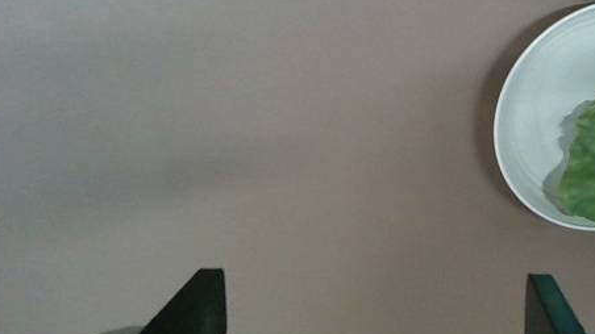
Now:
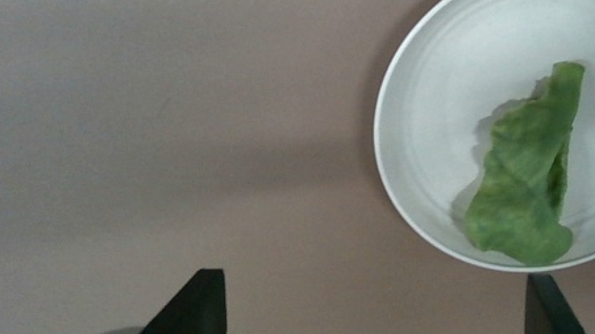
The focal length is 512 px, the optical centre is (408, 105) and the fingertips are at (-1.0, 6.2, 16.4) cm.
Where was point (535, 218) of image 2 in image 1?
out of view
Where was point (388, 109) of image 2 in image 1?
[503, 112]
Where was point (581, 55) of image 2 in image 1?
out of view
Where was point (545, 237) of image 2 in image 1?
out of view
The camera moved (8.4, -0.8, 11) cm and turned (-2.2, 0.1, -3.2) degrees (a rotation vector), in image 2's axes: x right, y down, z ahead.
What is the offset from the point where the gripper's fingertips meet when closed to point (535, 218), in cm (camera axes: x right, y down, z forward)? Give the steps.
Match in image 1: out of view, so can't triangulate
Depth ≈ 29.4 cm
Right of the camera = (x - centre x) × depth / focal length = (535 - 408) × 29.4 / 512 = 7.3 cm
Down from the camera = (y - centre y) × depth / focal length = (218 - 105) × 29.4 / 512 = 6.5 cm
From the fingertips = (right, down, depth) - fingertips = (7.3, 6.5, 29.4) - (-1.0, 6.2, 16.4) = (8.3, 0.3, 13.0) cm
Between the fingers? no
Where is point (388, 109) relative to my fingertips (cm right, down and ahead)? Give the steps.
Match in image 1: (503, 112)
Lens distortion: small
Corrected for the turn = (503, 112) rotated by (2.2, -0.1, 3.2) degrees = (502, 98)
Disparity in x = 502 - 388 = 114 px
Pixels from centre = 502 - 408 = 94 px
Depth = (focal length × move right - pixels from centre × move ahead) / disparity = (512 × 8.4 - 94 × 11) / 114 = (4300.8 - 1034) / 114 = 3266.8 / 114 = 28.7 cm
Right of the camera = (x - centre x) × depth / focal length = (388 - 408) × 28.7 / 512 = -1.1 cm
Down from the camera = (y - centre y) × depth / focal length = (109 - 105) × 28.7 / 512 = 0.2 cm
From the fingertips = (right, down, depth) - fingertips = (-1.1, 0.2, 28.7) - (-1.0, 6.2, 16.4) = (-0.1, -6.0, 12.3) cm
Between the fingers? no
